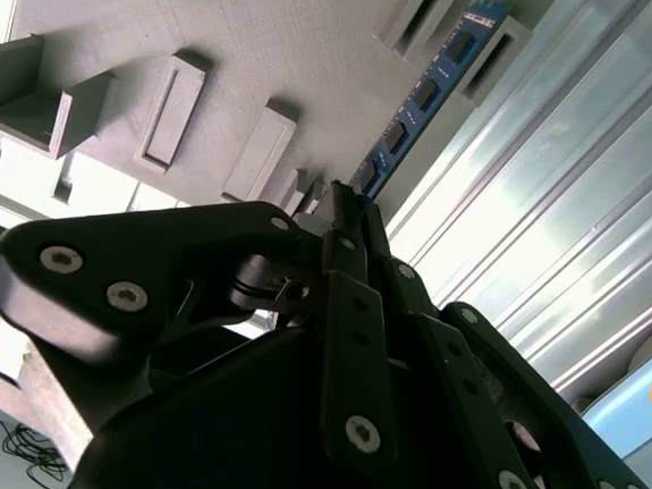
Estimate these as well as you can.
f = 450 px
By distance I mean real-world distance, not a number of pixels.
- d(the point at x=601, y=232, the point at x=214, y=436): 27.2 centimeters.
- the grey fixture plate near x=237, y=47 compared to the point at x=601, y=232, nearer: The grey fixture plate near x=237, y=47.
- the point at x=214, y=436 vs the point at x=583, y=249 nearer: The point at x=214, y=436.
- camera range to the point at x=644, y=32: 20.9 centimeters.
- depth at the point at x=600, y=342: 30.8 centimeters.
